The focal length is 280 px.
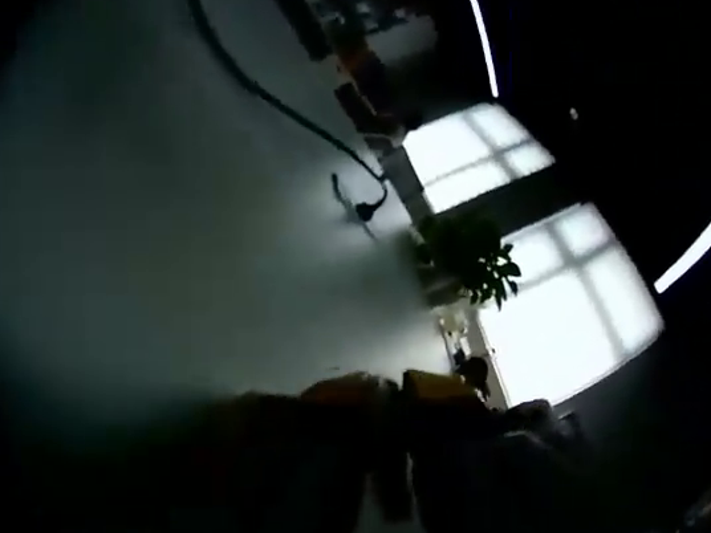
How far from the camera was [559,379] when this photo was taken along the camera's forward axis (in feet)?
6.240

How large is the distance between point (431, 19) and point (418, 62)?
94.3 centimetres

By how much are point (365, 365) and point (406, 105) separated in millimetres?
4993

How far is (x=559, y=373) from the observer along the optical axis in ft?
6.315

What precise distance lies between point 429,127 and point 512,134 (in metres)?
1.314

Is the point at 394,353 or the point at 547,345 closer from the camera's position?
the point at 394,353

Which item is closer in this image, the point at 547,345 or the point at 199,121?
the point at 199,121

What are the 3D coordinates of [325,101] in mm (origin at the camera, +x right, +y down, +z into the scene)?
(-76, -360, 532)

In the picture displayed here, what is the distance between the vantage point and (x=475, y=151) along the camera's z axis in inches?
129.26

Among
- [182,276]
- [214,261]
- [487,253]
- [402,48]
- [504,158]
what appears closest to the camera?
[182,276]

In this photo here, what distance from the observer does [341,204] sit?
349 millimetres

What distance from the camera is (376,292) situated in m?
0.337

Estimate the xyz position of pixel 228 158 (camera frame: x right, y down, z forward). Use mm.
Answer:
(-83, -66, 154)

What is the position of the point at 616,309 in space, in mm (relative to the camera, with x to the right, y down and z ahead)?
(2506, 487, 1786)

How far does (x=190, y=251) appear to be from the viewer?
10.6cm

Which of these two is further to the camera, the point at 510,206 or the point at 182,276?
the point at 510,206

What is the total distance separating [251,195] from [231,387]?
11.8 centimetres

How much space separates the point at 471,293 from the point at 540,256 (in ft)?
6.732

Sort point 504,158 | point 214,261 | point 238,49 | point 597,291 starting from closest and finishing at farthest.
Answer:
point 214,261
point 238,49
point 597,291
point 504,158

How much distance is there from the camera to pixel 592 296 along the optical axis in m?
1.972

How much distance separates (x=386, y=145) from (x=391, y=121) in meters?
0.309

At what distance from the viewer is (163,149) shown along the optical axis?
0.336ft

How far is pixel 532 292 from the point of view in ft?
7.612
